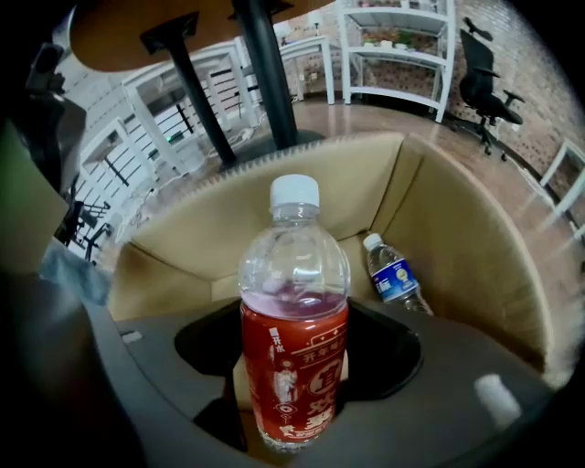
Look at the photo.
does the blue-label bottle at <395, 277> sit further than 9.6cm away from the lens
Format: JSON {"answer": true}
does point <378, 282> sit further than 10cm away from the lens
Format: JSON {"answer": true}
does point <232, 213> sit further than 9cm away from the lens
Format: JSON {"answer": true}
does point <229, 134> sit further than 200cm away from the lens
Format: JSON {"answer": false}
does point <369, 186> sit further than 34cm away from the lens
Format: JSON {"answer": false}
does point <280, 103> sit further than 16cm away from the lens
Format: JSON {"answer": true}
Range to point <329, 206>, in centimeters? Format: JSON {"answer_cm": 19.3}
